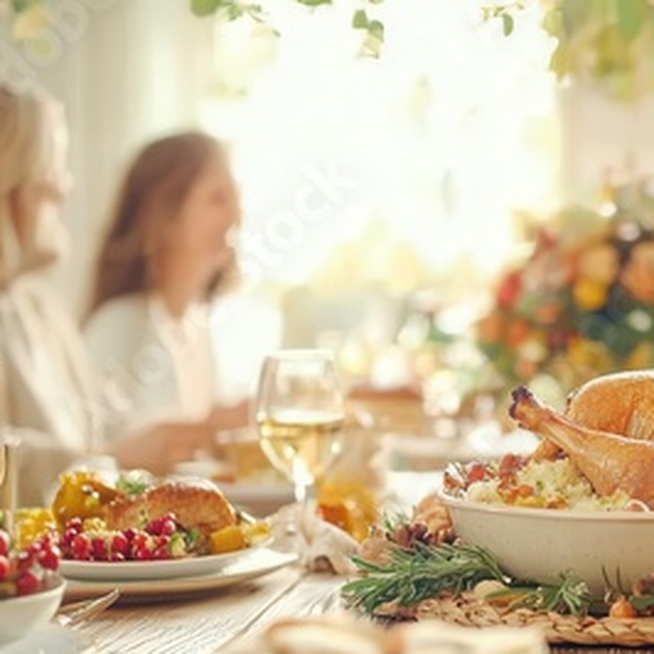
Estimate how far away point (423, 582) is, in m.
1.416
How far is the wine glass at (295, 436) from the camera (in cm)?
173.6
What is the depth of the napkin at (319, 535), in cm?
173.8
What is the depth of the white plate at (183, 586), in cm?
155.5
